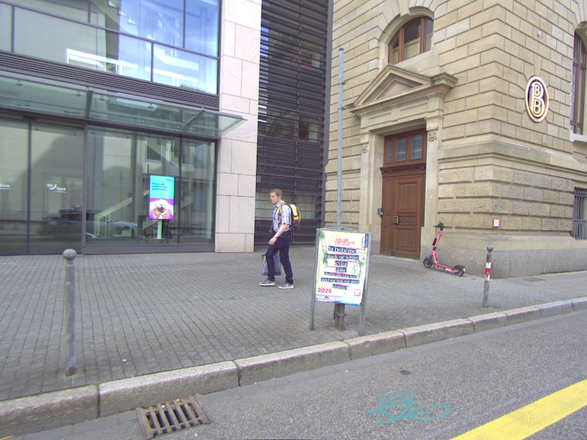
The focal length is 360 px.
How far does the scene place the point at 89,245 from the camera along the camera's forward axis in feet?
30.5

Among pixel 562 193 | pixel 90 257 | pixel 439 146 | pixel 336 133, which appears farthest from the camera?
pixel 562 193

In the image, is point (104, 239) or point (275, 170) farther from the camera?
point (275, 170)

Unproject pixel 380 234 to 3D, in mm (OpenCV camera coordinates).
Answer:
(2974, 493, 12476)

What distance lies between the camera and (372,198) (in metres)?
12.4

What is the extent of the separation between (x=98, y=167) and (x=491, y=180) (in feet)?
78.1

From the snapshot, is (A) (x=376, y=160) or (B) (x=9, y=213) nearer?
(A) (x=376, y=160)

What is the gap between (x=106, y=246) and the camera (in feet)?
31.2

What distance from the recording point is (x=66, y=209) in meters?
9.20

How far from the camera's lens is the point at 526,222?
33.5 feet

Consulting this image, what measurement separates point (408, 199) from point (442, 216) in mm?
1707

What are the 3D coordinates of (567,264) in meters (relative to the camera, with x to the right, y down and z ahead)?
(8.46, 1.33, 11.44)

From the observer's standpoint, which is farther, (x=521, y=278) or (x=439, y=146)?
(x=439, y=146)

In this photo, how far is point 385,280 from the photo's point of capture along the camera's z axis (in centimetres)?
764

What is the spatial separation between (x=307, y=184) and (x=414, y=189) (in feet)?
13.2

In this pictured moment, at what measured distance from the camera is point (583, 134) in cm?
1184

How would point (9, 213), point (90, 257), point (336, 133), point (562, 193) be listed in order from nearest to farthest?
point (336, 133), point (90, 257), point (562, 193), point (9, 213)

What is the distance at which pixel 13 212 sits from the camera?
22578mm

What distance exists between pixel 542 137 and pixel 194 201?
85.0 feet

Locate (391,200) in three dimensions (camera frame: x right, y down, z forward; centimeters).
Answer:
(325, -62, 1218)

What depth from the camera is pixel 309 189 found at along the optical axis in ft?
45.7

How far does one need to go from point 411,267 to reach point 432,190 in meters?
2.30

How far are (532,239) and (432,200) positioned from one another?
116 inches
